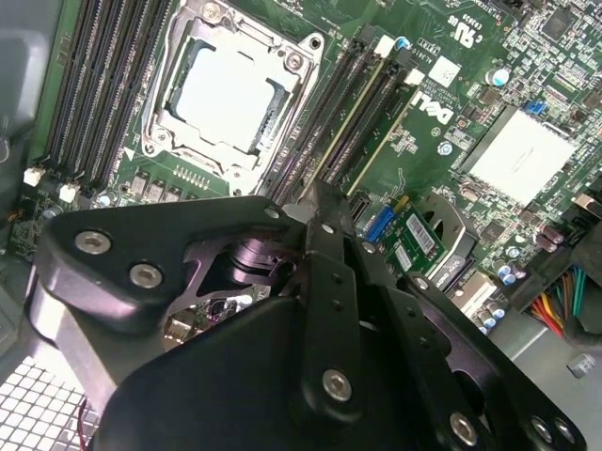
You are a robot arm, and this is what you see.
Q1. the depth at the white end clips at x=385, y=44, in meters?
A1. About 0.174 meters.

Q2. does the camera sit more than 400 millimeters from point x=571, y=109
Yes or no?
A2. No

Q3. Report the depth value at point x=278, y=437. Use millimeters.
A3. It's 58 millimeters away.

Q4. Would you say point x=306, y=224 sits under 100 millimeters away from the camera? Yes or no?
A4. No

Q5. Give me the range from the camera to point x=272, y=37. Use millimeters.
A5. 185 millimeters, roughly.

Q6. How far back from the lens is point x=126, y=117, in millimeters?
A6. Around 207 millimeters.

